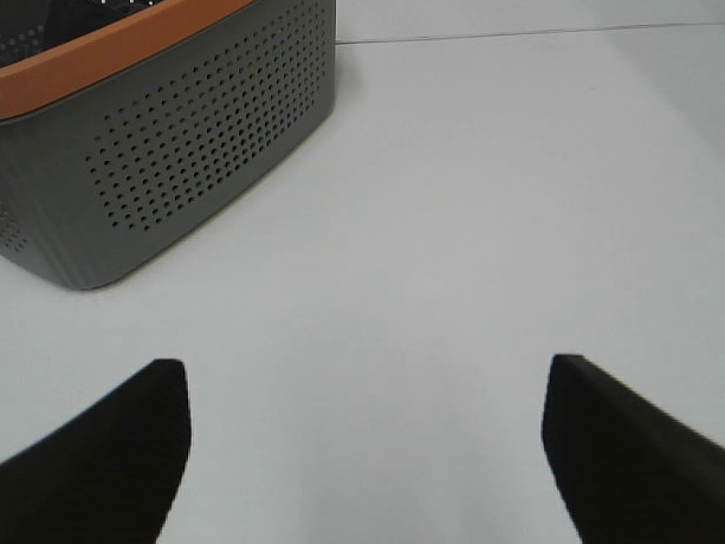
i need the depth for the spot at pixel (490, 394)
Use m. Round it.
Close to 0.40m.
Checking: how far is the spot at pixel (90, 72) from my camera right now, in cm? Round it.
Its depth is about 33cm.
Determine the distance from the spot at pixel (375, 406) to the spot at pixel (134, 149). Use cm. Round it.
Just about 24cm.
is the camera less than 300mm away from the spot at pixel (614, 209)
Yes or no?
No.
